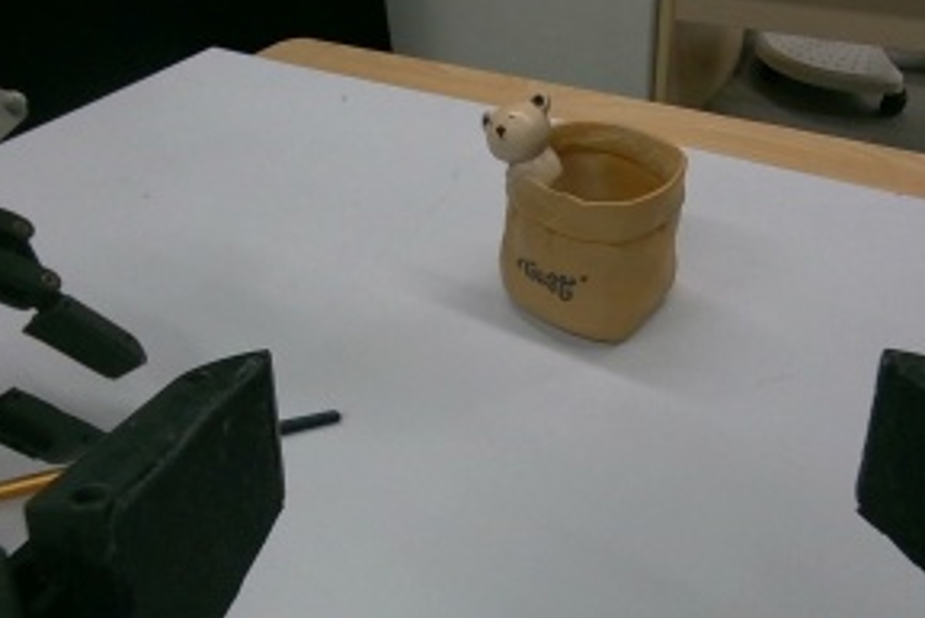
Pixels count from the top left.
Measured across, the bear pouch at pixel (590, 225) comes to 0.075 m.
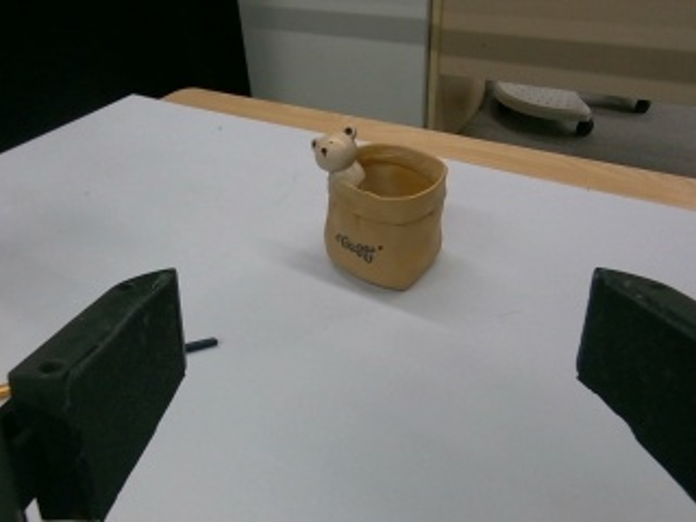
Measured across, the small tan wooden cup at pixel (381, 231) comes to 0.075 m.
